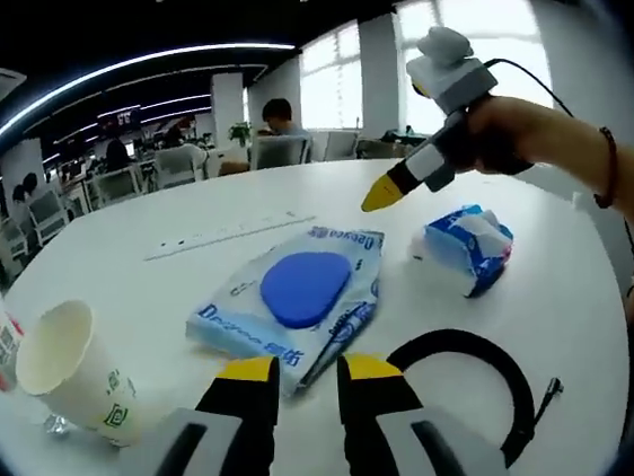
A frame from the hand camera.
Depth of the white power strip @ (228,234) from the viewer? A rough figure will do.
37cm

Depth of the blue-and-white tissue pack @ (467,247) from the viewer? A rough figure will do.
22cm

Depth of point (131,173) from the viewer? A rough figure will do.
179cm

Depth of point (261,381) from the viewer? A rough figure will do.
8cm

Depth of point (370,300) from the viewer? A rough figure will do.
21cm

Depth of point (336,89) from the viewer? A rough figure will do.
326cm

